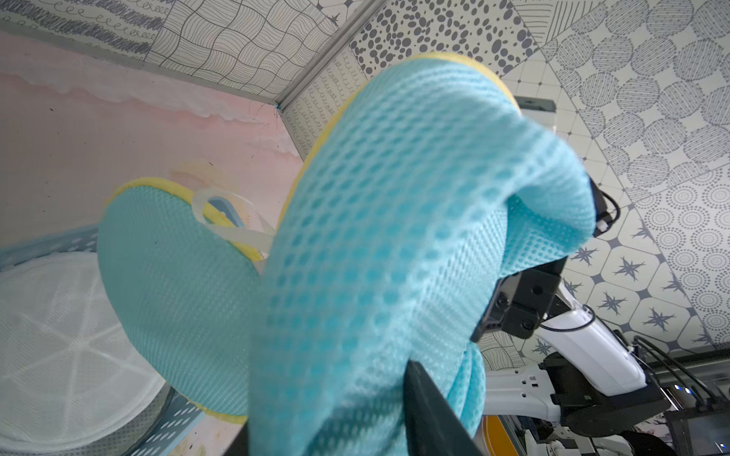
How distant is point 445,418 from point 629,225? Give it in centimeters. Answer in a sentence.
distance from point 629,225 to point 445,418 is roughly 73 cm

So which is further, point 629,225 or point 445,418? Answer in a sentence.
Comparing point 445,418 and point 629,225, the more distant object is point 629,225.

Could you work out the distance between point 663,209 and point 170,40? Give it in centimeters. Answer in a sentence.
The distance of point 663,209 from point 170,40 is about 101 cm.

